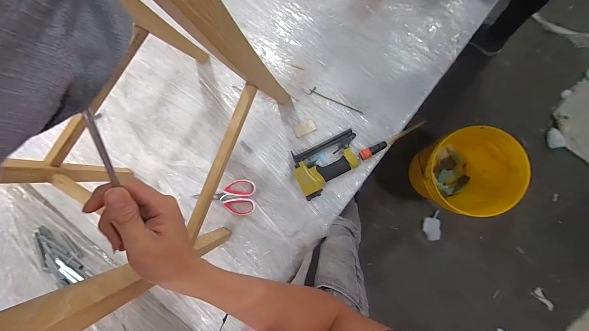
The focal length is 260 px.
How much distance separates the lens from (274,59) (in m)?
0.76

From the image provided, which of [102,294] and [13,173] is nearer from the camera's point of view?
[102,294]

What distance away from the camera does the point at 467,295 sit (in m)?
1.24

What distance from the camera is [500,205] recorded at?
97.8 centimetres

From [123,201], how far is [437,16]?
2.749ft

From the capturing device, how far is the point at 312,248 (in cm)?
69.5

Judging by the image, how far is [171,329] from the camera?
2.471 ft

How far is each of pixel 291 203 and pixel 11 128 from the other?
0.62 m

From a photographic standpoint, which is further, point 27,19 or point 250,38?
point 250,38

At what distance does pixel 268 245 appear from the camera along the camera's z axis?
0.73m

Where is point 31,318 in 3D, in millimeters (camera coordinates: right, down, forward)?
(-255, 148, 253)

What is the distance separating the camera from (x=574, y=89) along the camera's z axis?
1.14 m

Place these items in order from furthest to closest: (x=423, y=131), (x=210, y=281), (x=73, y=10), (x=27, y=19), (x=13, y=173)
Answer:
(x=423, y=131) → (x=13, y=173) → (x=210, y=281) → (x=73, y=10) → (x=27, y=19)

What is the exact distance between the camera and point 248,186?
0.74 metres

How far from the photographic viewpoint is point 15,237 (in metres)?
0.81

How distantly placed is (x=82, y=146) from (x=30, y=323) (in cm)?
70.0

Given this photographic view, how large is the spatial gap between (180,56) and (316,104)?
1.453ft

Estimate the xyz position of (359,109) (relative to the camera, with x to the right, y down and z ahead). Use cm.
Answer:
(18.2, -15.5, 72.8)

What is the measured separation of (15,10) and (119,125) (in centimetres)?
76.5

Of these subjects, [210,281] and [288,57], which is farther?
[288,57]

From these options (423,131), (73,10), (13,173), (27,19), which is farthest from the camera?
(423,131)

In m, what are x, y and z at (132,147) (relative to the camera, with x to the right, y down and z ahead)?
(-0.488, -0.054, 0.787)

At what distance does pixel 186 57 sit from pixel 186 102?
13.9 centimetres
